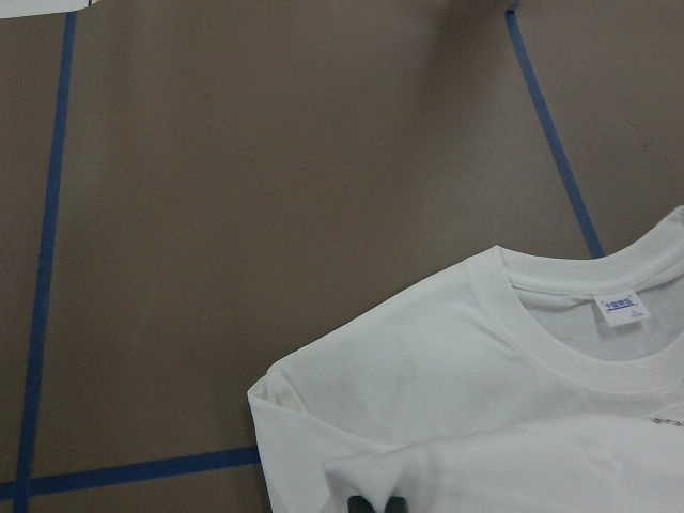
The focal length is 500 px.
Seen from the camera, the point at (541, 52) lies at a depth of 43.7 cm.
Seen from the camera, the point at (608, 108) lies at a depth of 41.3 cm.
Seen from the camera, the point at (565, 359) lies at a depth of 32.8 cm.
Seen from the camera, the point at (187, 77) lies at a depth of 42.4 cm.
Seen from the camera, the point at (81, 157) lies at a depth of 39.1 cm.
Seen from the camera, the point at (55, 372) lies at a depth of 32.5 cm.
